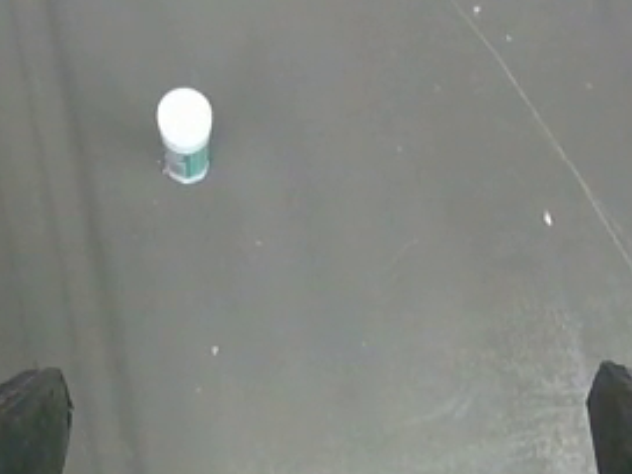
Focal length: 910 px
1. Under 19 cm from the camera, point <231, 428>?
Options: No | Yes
No
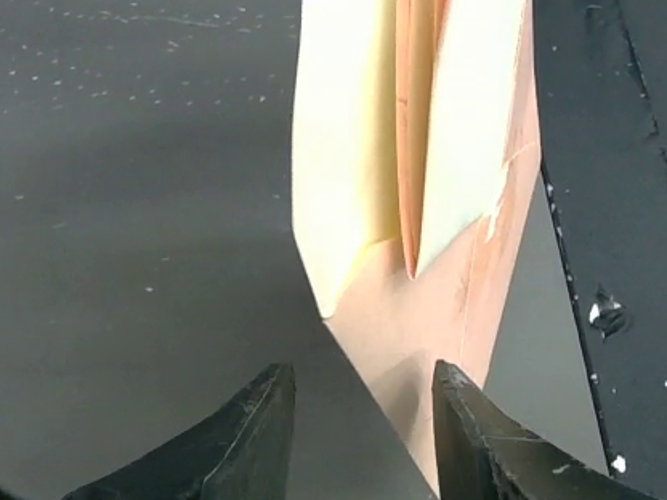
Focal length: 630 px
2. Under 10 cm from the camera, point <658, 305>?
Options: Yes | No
No
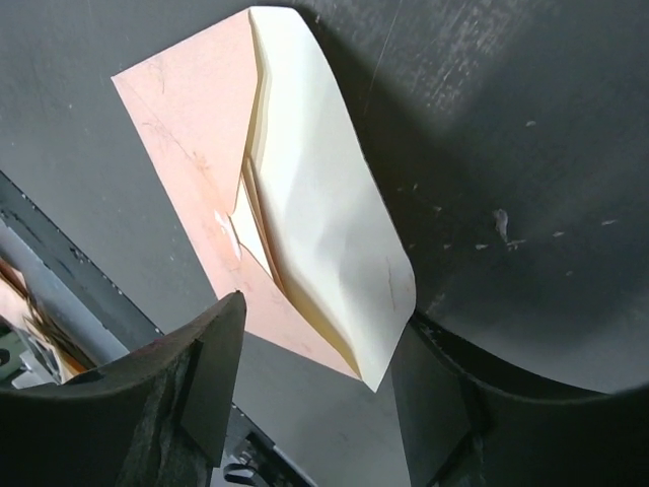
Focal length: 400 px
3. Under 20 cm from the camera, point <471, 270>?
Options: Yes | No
Yes
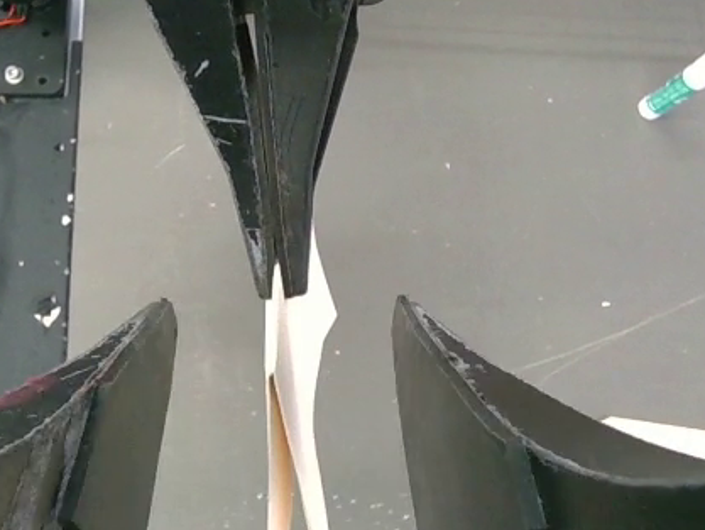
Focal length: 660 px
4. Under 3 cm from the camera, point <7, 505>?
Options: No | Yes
No
